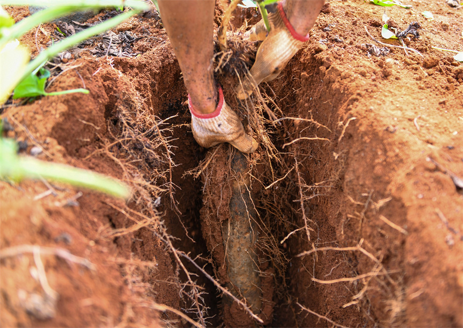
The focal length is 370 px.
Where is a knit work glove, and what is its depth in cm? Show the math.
Position in the image: (220, 127)
Endpoints: (189, 111), (257, 146)
Size in the image = √((257 - 189)² + (146 - 111)²) = 76 px
Real size ≈ 14.4 cm
Depth = focal length · real size / size in the image = 370 · 14.4 / 76 = 70.1 cm
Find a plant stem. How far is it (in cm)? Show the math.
Position in the image: (71, 176)
Endpoints: (16, 163), (130, 191)
Size in the image = √((130 - 16)² + (191 - 163)²) = 117 px
Real size ≈ 13.0 cm
Depth = focal length · real size / size in the image = 370 · 13.0 / 117 = 41.1 cm
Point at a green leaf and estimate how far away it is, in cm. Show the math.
Position in the image: (39, 86)
Endpoints: (16, 86), (88, 90)
Size in the image = √((88 - 16)² + (90 - 86)²) = 72 px
Real size ≈ 11.1 cm
Depth = focal length · real size / size in the image = 370 · 11.1 / 72 = 57.0 cm
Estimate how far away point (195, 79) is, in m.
0.619
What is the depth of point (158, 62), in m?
0.804
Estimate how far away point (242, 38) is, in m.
0.657
